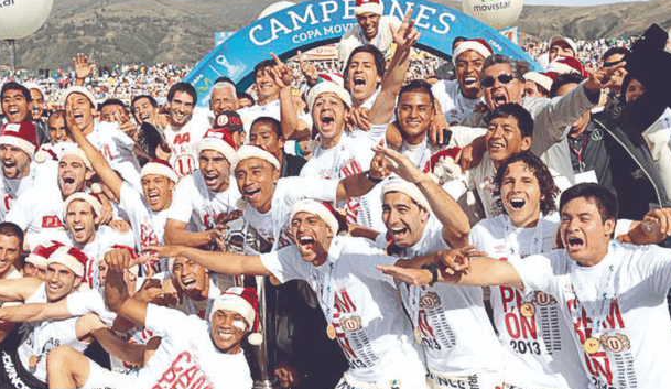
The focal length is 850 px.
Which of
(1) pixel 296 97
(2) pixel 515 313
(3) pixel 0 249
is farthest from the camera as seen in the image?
(1) pixel 296 97

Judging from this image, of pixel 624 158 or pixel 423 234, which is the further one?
pixel 624 158

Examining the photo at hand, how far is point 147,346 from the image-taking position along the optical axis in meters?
5.70

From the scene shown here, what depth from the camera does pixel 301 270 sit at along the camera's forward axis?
5053mm

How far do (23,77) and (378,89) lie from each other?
4226 cm

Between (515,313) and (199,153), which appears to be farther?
(199,153)

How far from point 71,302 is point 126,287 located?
62 cm

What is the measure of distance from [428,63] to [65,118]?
85.5ft

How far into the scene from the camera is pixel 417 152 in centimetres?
523

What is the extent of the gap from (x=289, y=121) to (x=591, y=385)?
3447mm

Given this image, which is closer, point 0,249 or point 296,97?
point 0,249

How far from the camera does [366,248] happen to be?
188 inches

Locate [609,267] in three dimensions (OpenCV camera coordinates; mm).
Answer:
(1277, 338, 3970)

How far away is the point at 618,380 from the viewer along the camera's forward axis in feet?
12.9

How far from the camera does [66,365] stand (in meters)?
5.63

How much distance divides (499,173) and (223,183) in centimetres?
221

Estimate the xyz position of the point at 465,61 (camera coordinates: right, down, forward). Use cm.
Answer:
(96, -98, 627)

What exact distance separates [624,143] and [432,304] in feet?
6.50

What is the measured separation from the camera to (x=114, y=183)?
22.6 feet

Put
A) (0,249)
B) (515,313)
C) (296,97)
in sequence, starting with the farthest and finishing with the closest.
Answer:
(296,97), (0,249), (515,313)

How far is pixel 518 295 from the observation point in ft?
14.2

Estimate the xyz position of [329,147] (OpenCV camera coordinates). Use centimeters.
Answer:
(-4, -32, 581)

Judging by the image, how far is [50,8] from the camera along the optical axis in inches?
517
